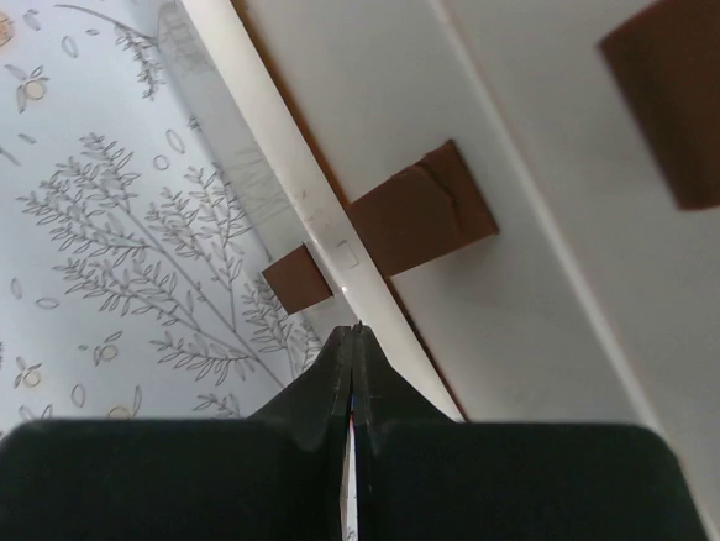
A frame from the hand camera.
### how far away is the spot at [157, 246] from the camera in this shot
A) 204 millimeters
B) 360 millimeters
A

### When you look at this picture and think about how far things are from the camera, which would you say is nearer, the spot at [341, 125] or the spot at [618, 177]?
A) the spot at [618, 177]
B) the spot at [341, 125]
A

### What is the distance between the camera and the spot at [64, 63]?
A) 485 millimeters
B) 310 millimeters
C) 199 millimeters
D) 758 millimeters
C

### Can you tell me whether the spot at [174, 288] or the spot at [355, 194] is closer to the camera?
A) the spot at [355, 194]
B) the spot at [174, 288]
A

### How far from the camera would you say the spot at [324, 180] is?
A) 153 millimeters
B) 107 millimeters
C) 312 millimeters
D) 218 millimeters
A

